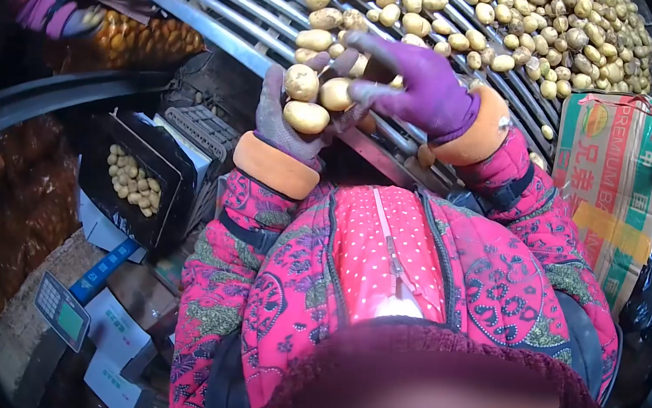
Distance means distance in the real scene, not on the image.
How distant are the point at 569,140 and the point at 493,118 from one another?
1.067 feet

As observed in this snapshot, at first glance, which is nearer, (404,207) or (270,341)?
(270,341)

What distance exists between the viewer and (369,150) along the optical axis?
0.39 meters

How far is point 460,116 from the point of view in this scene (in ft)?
0.71

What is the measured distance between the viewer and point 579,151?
11.79 inches

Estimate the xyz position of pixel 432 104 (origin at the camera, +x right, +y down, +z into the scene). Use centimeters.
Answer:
(9.5, -9.1, 21.8)

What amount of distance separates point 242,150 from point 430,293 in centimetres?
25.8

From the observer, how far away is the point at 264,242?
1.112 ft

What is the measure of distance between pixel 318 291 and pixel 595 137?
1.598 ft

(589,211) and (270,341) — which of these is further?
(589,211)

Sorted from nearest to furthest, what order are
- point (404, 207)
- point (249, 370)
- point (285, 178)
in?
1. point (249, 370)
2. point (404, 207)
3. point (285, 178)

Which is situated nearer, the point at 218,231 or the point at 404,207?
the point at 404,207

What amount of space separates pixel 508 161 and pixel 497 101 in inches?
2.53

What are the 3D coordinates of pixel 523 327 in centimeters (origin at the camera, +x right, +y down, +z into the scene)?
(12.1, 8.0, 12.1)

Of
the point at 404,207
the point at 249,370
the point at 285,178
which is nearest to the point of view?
the point at 249,370

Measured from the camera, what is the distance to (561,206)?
23.5 centimetres

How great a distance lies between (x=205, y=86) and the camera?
3.648 feet

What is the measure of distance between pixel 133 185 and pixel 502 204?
1.01m

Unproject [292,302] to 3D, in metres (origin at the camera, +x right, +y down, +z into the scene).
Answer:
(-0.026, 0.071, 0.186)

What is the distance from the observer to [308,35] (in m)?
0.35

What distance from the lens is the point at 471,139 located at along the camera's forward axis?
21.3 cm

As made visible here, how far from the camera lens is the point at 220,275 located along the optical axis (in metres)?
0.30

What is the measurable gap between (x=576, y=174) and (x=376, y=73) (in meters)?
0.39
